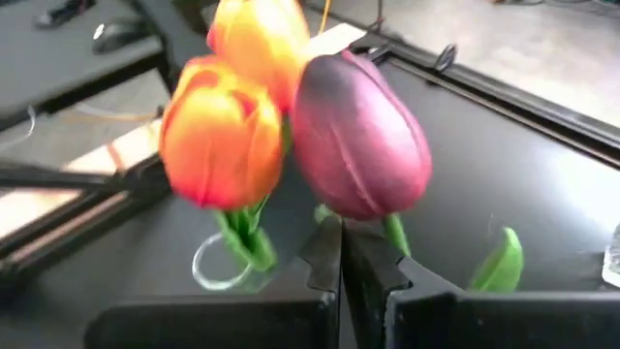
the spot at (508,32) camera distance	229.3 cm.
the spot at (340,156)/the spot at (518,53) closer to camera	The spot at (340,156).
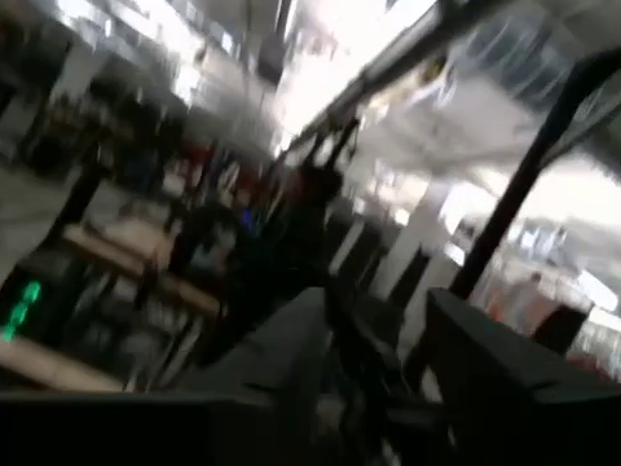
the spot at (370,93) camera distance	276.5 cm.
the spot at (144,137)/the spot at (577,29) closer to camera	The spot at (577,29).
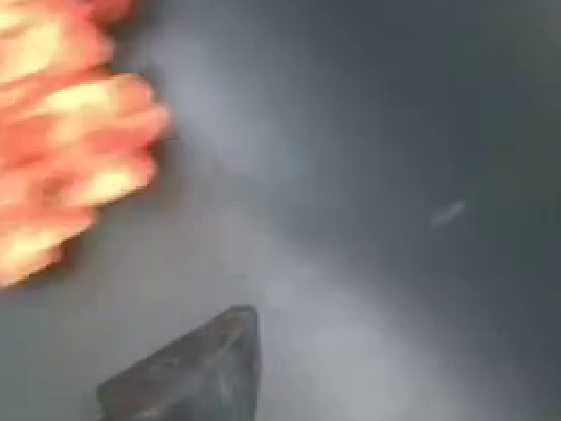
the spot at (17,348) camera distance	22.7 cm.
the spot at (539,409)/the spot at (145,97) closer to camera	The spot at (539,409).
